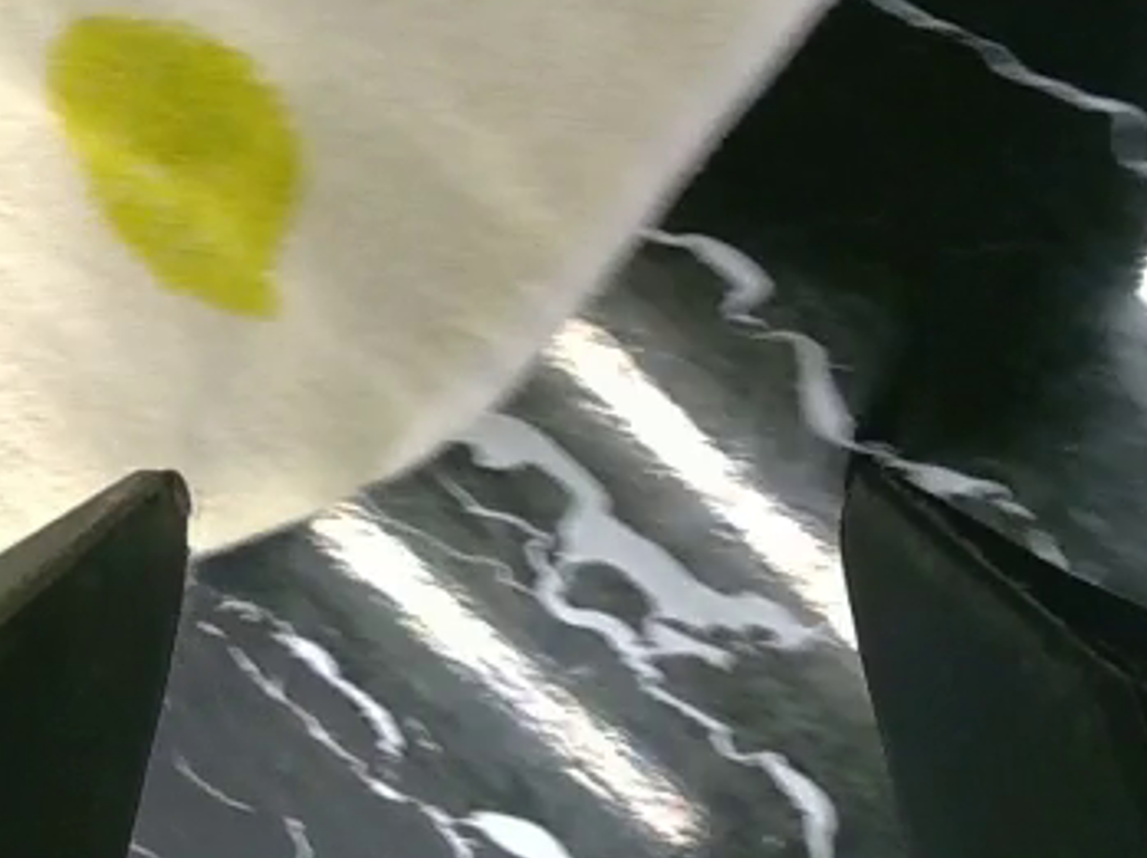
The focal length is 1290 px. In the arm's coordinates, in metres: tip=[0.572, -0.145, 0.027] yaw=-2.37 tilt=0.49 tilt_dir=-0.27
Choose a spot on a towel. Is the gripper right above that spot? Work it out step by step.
Towel: at (93, 8)
Where the gripper would land: (541, 441)
Offset right in the picture: about -0.050 m
Offset up in the picture: about 0.053 m
Picture right, in the arm's axes = (cos(yaw), sin(yaw)) = (cos(-2.37), sin(-2.37)) = (-0.717, -0.697)
Picture up, in the arm's axes = (-sin(yaw), cos(yaw)) = (0.697, -0.717)
Move = offset right * picture right + offset up * picture up = -0.050 * (-0.717, -0.697) + 0.053 * (0.697, -0.717) = (0.073, -0.003) m
Target = tip + move = (0.572, -0.145) + (0.073, -0.003) = (0.645, -0.148) m
Distance to move = sqrt(0.073^2 + (-0.003)^2) = 0.073 m
Lined up (within 0.02 m)? 0.073 >= 0.02, so no
